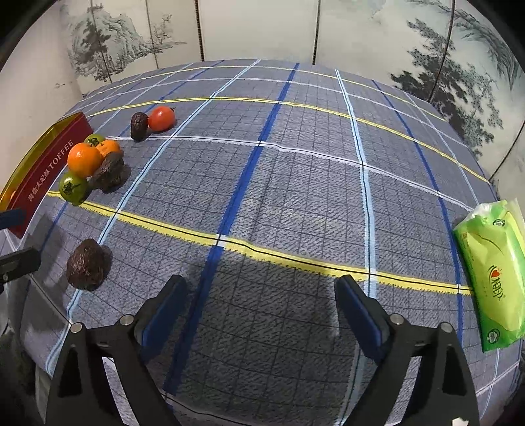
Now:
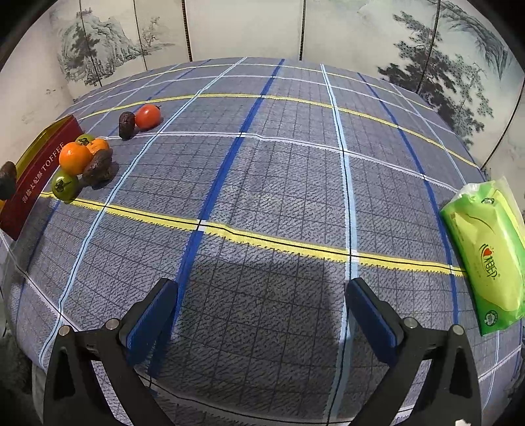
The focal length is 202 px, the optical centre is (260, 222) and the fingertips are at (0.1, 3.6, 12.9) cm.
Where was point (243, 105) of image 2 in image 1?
[260, 110]
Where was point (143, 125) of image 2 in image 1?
[157, 127]
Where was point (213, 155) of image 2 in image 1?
[232, 165]
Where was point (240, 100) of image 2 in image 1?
[257, 105]
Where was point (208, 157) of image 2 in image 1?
[227, 166]
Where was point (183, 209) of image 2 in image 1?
[201, 222]
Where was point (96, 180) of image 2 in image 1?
[106, 184]
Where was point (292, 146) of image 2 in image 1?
[312, 159]
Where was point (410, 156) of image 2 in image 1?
[426, 171]
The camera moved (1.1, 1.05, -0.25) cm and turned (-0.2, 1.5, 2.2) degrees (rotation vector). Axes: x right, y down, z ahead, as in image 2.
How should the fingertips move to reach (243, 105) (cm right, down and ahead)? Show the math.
Same point in image 1: (260, 110)
Lens distortion: too large to triangulate
Depth by eye ≈ 23.1 cm
Right of the camera ≈ -2.3 cm
Down from the camera ≈ -15.4 cm
From the fingertips = (right, down, depth) − fingertips = (-2.3, -15.4, 23.1) − (0.1, 3.6, 12.9) = (-2.4, -19.0, 10.2) cm
Would the fingertips close on that exact spot? no
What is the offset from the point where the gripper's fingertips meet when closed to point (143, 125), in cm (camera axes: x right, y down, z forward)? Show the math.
Same point in image 1: (157, 127)
Lens distortion: too large to triangulate
Depth by eye ≈ 19.8 cm
Right of the camera ≈ -14.5 cm
Down from the camera ≈ -12.1 cm
From the fingertips = (right, down, depth) − fingertips = (-14.5, -12.1, 19.8) − (0.1, 3.6, 12.9) = (-14.6, -15.7, 6.9) cm
Would the fingertips close on that exact spot? no
